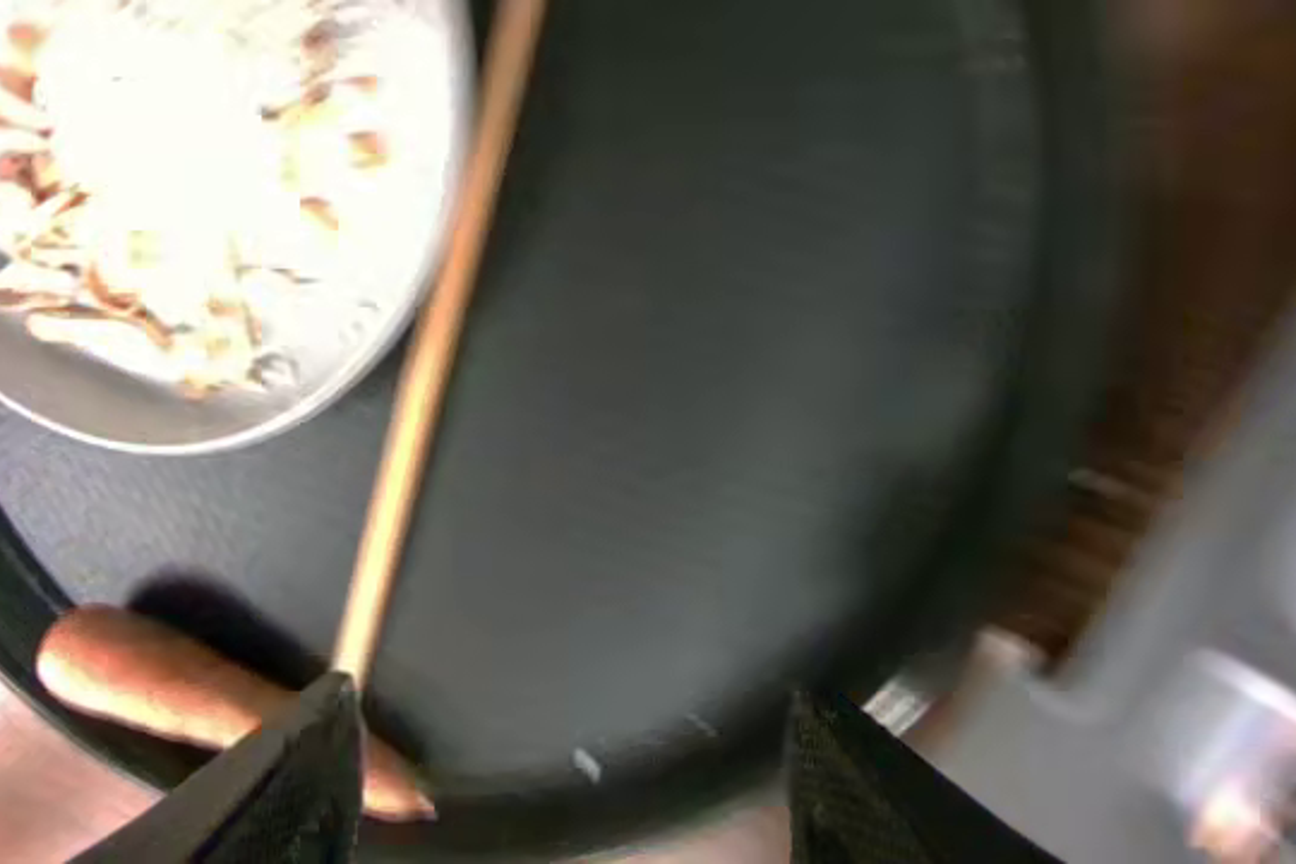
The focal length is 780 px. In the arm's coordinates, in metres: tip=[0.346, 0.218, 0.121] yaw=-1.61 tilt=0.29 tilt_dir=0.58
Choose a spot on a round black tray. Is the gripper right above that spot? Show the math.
Round black tray: pixel (786, 339)
Spot straight below the gripper: (642, 472)
Error right in the picture ≈ 0.037 m
Error up in the picture ≈ 0.037 m
Picture right, in the arm's axes = (cos(yaw), sin(yaw)) = (cos(-1.61), sin(-1.61)) = (-0.039, -0.999)
Picture up, in the arm's axes = (-sin(yaw), cos(yaw)) = (0.999, -0.039)
Move = error right × picture right + error up × picture up = 0.037 × (-0.039, -0.999) + 0.037 × (0.999, -0.039) = (0.036, -0.038) m
Goal = tip + move = (0.346, 0.218) + (0.036, -0.038) = (0.382, 0.180) m
Distance to move = √(0.036² + (-0.038)²) = 0.052 m
Lined up (within 0.02 m)? 0.052 ≥ 0.02, so no
